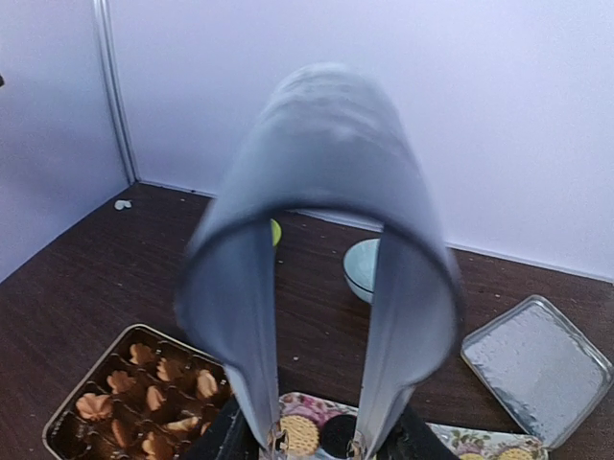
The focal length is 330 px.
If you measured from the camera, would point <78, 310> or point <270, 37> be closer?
Point <78, 310>.
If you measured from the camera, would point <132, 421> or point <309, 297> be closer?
Point <132, 421>.
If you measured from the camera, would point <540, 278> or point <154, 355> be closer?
Point <154, 355>.
